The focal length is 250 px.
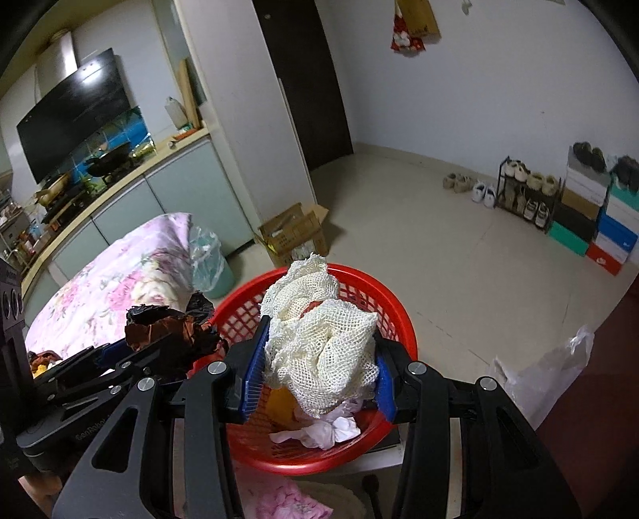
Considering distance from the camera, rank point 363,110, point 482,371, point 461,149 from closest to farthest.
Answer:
point 482,371
point 461,149
point 363,110

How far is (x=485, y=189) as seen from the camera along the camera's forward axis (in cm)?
123.9

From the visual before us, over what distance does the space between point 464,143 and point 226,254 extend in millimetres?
1765

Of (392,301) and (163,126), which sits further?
(163,126)

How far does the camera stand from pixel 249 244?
1.50 meters

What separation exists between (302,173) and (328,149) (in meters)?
1.20

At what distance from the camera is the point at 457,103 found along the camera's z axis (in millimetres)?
1191

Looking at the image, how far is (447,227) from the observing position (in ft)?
3.94

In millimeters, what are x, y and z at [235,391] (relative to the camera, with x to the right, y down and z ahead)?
(-26, 41, 68)

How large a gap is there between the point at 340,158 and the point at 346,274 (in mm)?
2261

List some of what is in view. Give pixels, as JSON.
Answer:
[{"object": "clear plastic bag", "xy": [538, 371]}]

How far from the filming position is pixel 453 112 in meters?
1.26

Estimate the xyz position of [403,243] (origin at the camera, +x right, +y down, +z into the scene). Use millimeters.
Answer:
(438, -95, 1194)

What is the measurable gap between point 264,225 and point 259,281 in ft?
3.04

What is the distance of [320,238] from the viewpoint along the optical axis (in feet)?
3.90

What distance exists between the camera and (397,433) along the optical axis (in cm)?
26.5

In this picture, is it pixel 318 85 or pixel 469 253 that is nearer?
pixel 469 253

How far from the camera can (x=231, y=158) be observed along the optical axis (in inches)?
37.33
